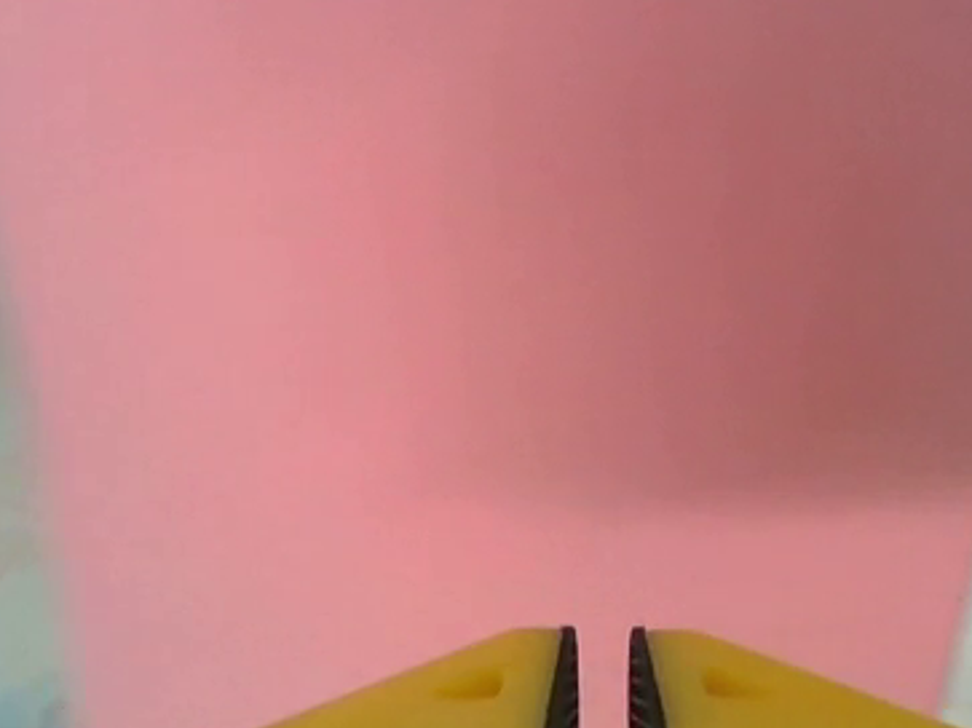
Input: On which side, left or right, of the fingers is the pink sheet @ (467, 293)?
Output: Left
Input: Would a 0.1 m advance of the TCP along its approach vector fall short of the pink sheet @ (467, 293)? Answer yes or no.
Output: No
